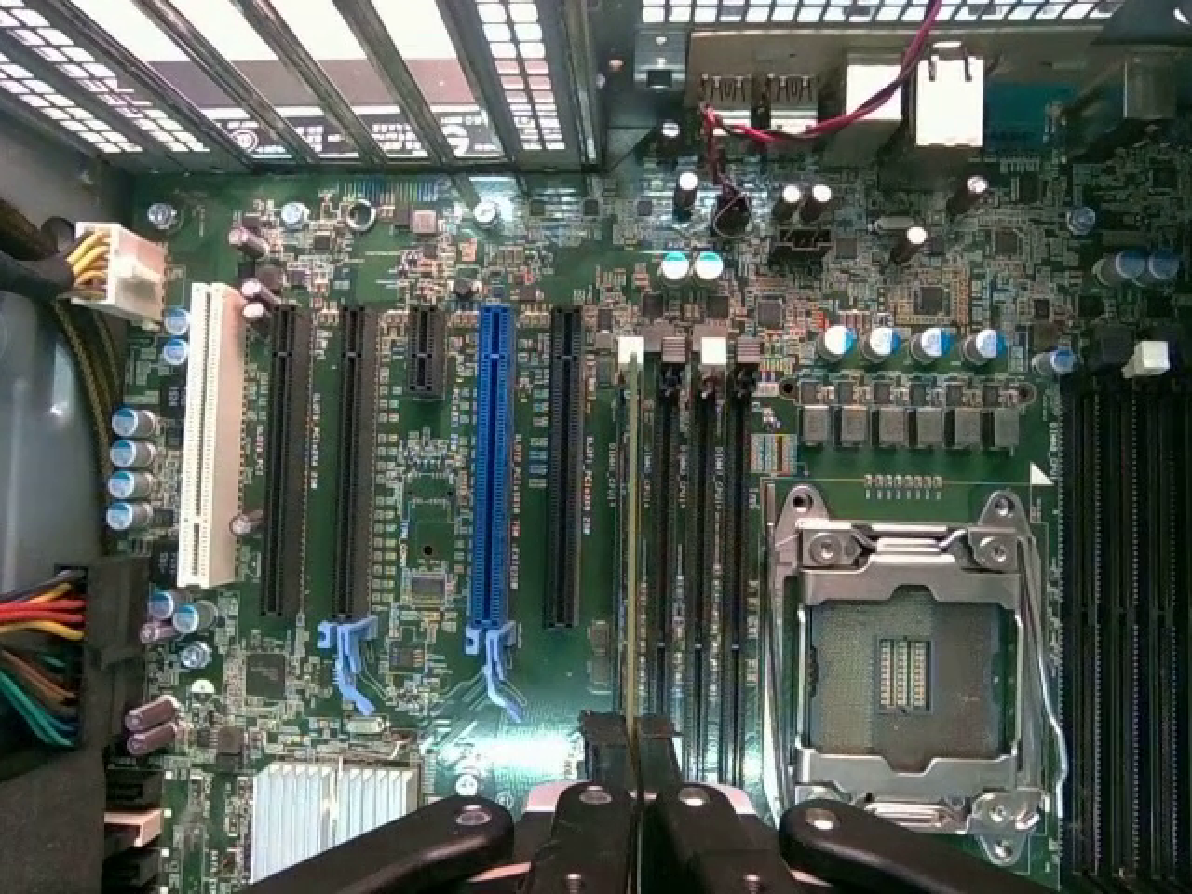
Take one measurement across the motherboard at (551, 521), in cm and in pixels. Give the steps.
True size ≈ 27.3 cm
Edges: (112, 525), (1062, 517)
Apparent size = √((1062 - 112)² + (525 - 517)²) = 950 px
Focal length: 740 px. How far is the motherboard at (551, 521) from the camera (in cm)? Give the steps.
Distance = focal length × true size / apparent size = 740 × 27.3 / 950 = 21.3 cm
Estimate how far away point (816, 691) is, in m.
0.20
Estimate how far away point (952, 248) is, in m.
0.21
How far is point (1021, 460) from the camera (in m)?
0.21
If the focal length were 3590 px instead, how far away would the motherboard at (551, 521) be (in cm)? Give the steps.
Distance = focal length × true size / apparent size = 3590 × 27.3 / 950 = 103.2 cm
